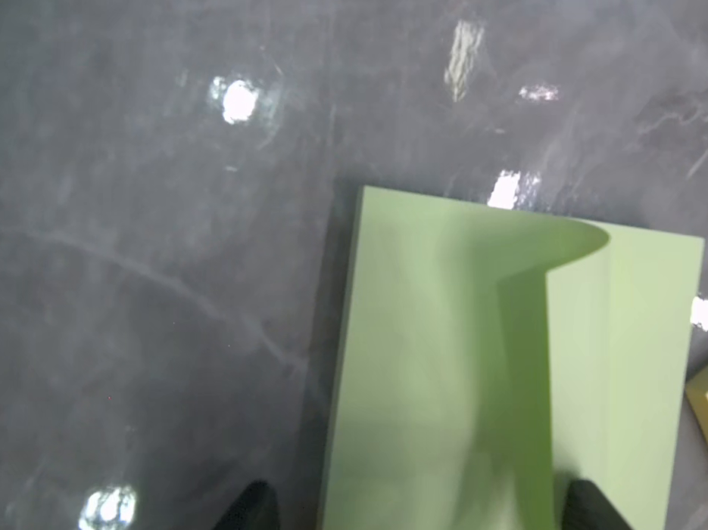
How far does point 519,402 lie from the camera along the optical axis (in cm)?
10.3

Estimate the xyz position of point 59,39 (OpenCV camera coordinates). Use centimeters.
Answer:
(-5.1, -3.8, 9.5)

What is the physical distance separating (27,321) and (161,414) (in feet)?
0.091

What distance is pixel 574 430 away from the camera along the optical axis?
0.097 metres

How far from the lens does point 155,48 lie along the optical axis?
98mm

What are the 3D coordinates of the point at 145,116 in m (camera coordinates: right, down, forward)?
(-0.038, -0.026, 0.099)

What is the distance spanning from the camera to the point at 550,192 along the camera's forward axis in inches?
4.44

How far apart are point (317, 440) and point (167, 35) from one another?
0.080 meters

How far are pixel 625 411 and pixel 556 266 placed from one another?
3.3cm

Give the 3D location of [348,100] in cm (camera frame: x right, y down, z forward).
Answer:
(-0.1, -3.2, 10.4)

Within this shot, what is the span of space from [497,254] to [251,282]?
4.9cm

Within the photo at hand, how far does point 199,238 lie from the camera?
0.336 feet

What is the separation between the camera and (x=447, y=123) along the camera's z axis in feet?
0.352

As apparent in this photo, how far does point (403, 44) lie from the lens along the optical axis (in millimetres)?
104

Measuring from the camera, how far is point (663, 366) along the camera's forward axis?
104mm

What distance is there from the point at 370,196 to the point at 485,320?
1.30 inches

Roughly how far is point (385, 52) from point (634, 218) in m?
0.071

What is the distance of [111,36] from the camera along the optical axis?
9.6cm
